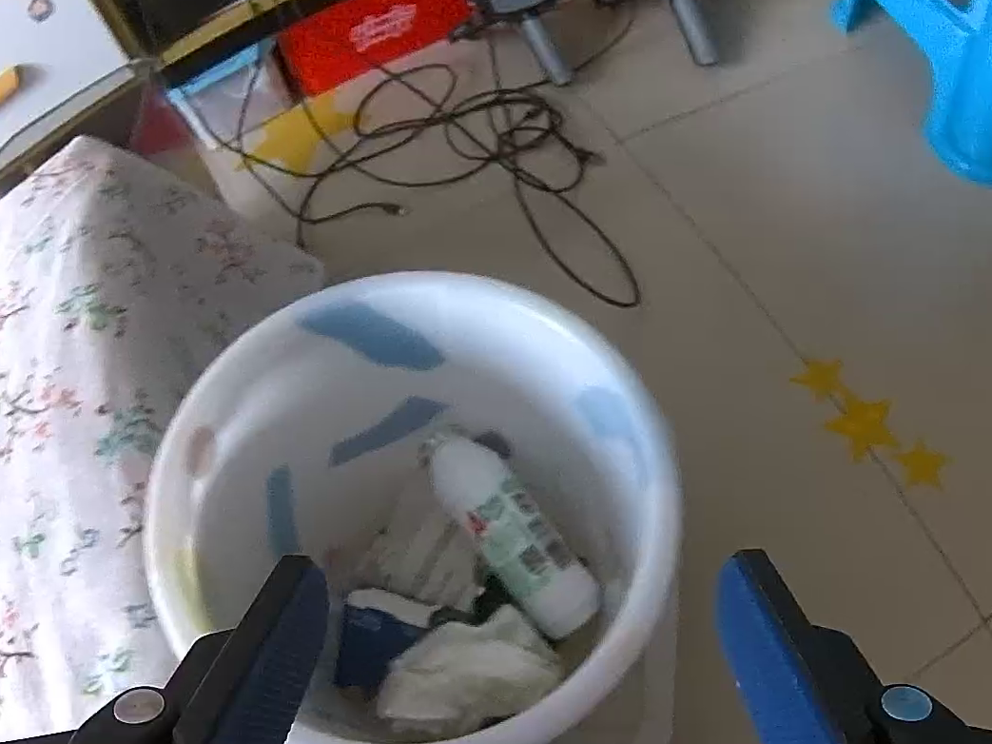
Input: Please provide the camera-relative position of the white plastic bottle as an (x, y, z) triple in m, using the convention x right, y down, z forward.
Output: (-0.004, 0.084, 0.304)
